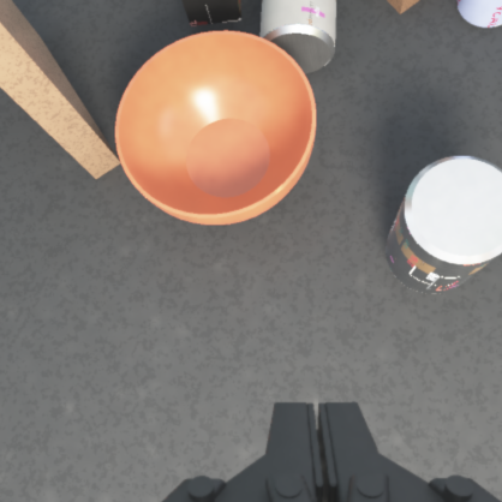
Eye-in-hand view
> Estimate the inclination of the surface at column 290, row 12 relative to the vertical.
~82°
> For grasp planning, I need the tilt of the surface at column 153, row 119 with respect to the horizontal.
~57°
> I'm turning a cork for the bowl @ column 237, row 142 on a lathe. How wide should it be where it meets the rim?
~6.1 inches
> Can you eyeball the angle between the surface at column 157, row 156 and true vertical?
~44°
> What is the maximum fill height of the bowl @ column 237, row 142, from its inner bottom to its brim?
~2.6 inches
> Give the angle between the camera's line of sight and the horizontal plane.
~73°
